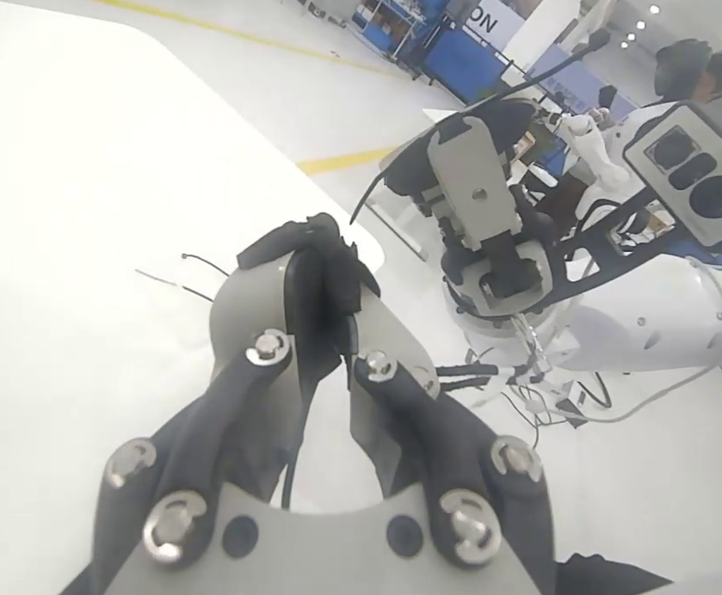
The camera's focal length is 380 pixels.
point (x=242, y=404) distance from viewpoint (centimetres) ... 8.0
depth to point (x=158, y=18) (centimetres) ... 212.9
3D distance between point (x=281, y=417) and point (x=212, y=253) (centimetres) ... 33.1
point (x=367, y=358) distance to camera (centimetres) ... 8.8
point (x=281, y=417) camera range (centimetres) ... 9.2
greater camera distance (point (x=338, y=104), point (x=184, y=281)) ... point (x=338, y=104)
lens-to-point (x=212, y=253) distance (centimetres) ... 38.4
